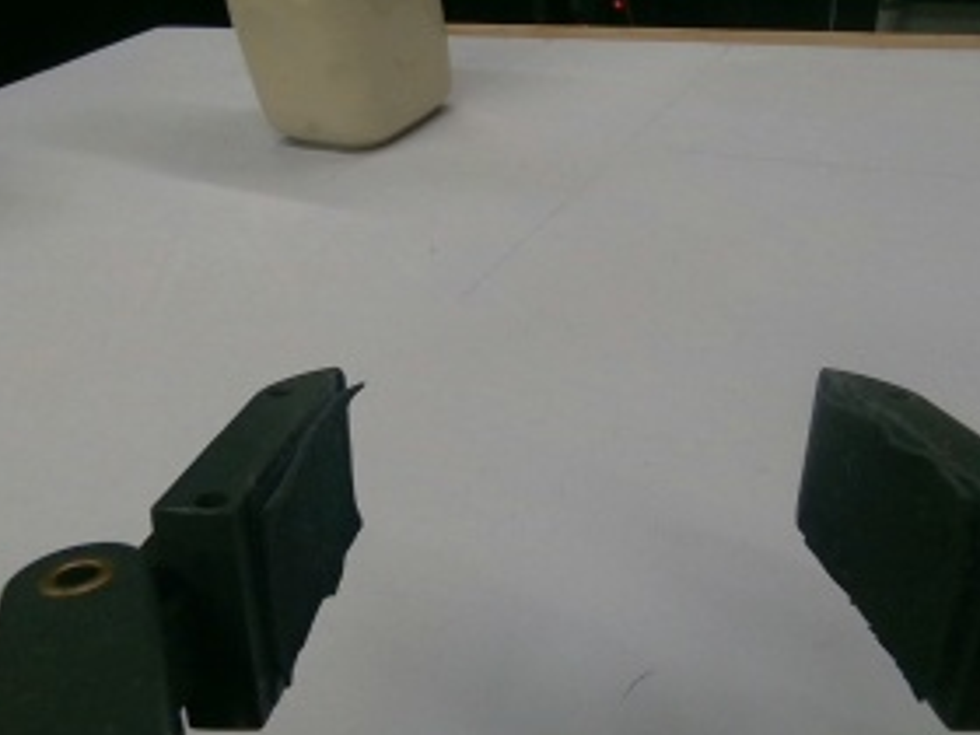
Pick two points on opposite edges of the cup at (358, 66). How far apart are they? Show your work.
Real span ≈ 9.6 cm
Endpoints: (250, 66), (449, 66)
Apparent span = 449 - 250 = 199 px
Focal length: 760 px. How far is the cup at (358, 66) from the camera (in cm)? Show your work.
Depth = focal length × real span / apparent span = 760 × 9.6 / 199 = 36.7 cm
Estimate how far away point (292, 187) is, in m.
0.35
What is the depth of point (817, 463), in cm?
9.7
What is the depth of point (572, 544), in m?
0.17
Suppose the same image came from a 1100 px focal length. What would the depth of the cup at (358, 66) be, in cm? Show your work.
Depth = focal length × real span / apparent span = 1100 × 9.6 / 199 = 53.1 cm
